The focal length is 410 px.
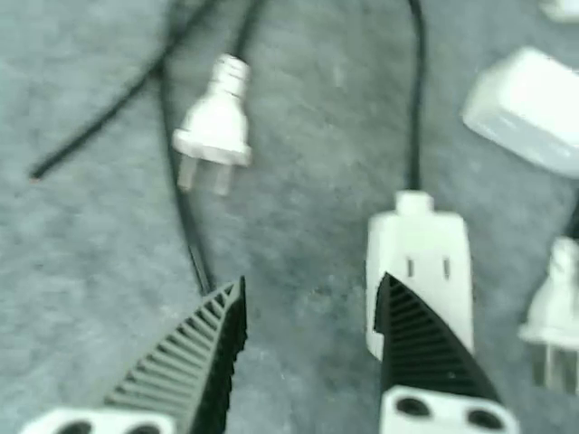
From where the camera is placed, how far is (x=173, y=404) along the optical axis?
0.078 m

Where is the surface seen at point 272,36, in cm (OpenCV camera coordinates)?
(-0.3, -5.5, 12.7)

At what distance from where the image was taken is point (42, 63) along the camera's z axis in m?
0.126

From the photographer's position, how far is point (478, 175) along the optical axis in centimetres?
13.5

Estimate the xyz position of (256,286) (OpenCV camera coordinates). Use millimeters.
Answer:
(-8, 24, 135)

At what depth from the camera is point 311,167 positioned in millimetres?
132

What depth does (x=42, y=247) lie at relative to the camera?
132 mm

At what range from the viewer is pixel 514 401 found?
14.2cm

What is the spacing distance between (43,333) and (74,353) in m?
0.012

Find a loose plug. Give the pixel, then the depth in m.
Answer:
(213, 127), 0.121 m

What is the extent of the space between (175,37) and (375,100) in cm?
6.5

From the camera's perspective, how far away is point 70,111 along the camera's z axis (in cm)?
12.8

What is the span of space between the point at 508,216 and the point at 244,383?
4.09 inches

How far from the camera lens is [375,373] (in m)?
0.139

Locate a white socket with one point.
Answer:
[421, 254]
